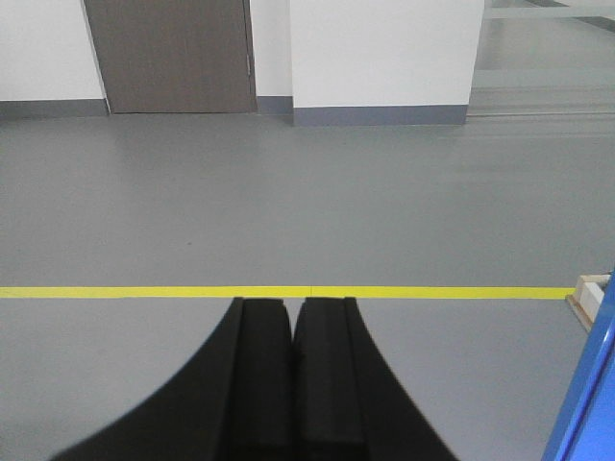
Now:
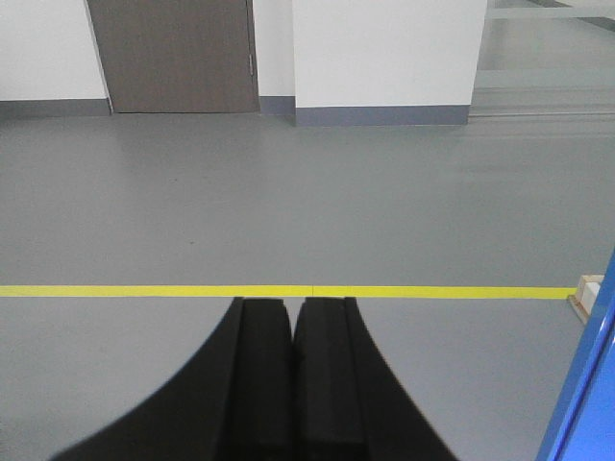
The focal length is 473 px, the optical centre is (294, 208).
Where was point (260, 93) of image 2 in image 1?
[258, 93]
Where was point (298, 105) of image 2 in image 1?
[296, 105]
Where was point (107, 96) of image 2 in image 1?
[104, 97]
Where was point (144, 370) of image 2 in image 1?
[144, 371]
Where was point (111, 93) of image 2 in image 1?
[109, 94]
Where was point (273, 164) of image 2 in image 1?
[271, 164]
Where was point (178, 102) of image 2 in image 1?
[176, 102]
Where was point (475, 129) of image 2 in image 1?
[473, 128]
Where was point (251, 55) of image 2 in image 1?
[249, 55]
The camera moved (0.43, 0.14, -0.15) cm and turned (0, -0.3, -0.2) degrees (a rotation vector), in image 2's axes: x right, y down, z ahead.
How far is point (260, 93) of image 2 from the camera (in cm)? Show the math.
In image 1: (258, 93)
Lens distortion: small
With the camera's turn undone = (258, 93) rotated by (0, 0.3, 0.2) degrees = (261, 93)
Shift in x = 261 - 260 = 1 px, too small to triangulate
Estimated depth ~ 287.7 cm
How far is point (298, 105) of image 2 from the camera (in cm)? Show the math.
In image 1: (296, 105)
Lens distortion: small
With the camera's turn undone = (296, 105) rotated by (0, 0.3, 0.2) degrees = (299, 105)
Shift in x = 299 - 298 = 1 px, too small to triangulate
Estimated depth ~ 265.9 cm
